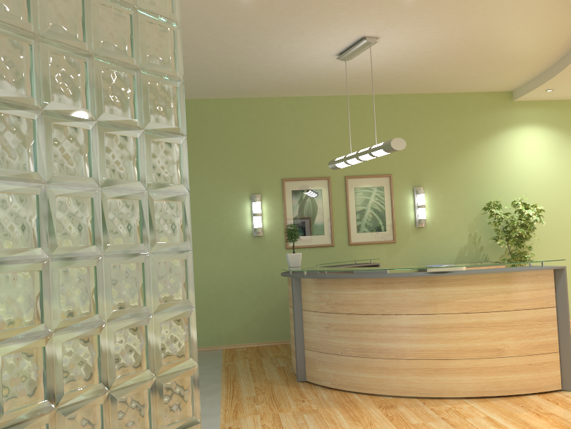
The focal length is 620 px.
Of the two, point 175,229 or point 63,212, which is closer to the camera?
point 63,212

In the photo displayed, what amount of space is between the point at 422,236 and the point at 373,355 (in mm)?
3800

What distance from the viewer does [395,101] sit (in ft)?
29.8

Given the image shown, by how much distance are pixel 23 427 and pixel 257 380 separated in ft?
16.7

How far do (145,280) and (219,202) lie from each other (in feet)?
22.3

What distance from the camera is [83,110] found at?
6.06 feet

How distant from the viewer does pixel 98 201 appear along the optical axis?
187 cm

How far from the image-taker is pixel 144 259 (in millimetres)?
2013

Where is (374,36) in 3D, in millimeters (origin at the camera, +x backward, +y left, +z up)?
(-6472, -925, 1846)

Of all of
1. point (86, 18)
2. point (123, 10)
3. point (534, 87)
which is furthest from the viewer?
point (534, 87)

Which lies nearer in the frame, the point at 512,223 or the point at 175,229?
the point at 175,229

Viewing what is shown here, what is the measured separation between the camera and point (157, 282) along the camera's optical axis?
2.05 m

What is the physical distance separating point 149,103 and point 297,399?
411cm

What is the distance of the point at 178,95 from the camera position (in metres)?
2.20

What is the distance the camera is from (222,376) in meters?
6.82

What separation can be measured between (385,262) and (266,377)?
3025mm

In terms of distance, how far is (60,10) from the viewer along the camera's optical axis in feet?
5.91

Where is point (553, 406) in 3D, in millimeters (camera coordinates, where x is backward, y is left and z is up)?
(-4857, -2127, -1520)

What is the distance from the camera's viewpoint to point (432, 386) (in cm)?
530

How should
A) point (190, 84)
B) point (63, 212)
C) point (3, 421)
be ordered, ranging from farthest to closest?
point (190, 84), point (63, 212), point (3, 421)

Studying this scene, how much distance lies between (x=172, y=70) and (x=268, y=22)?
3976 mm

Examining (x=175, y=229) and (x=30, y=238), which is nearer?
(x=30, y=238)

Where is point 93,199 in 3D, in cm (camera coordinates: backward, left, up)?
(-186, 56, 4)
